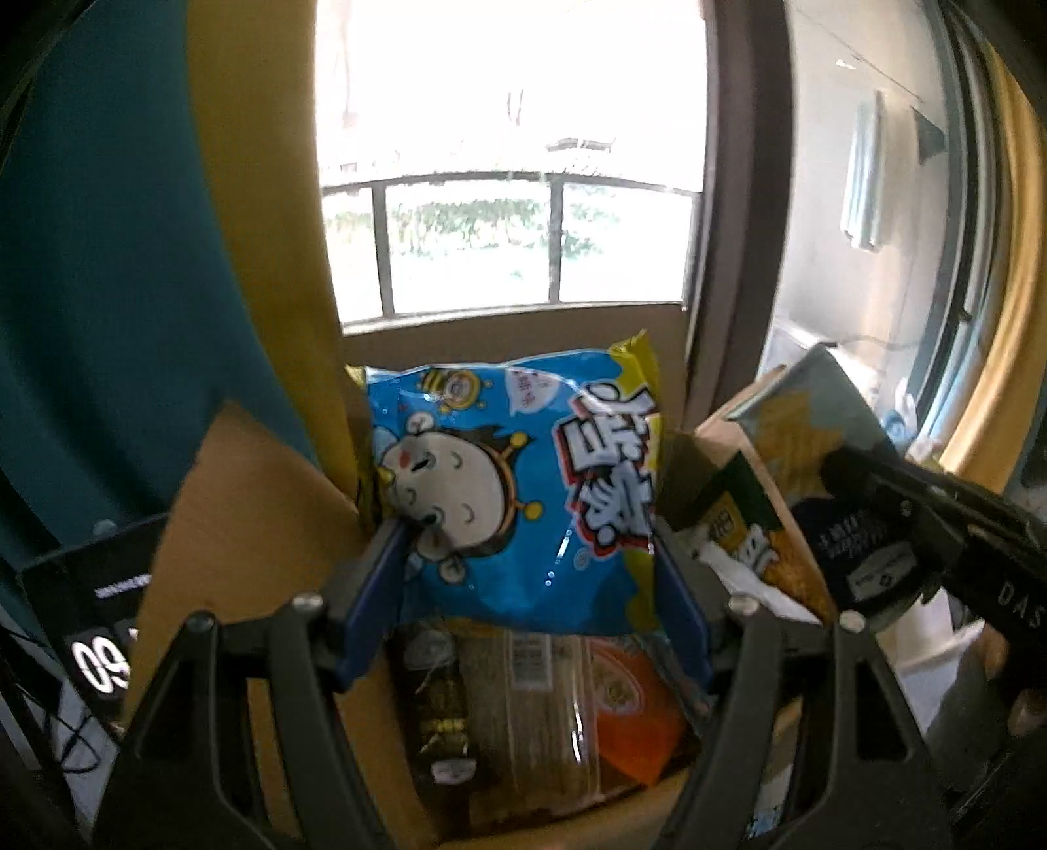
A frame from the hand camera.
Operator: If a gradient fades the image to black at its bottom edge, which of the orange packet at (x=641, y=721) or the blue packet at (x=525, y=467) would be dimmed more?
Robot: The orange packet.
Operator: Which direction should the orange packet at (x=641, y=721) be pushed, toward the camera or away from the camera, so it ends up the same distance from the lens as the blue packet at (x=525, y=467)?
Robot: Toward the camera.
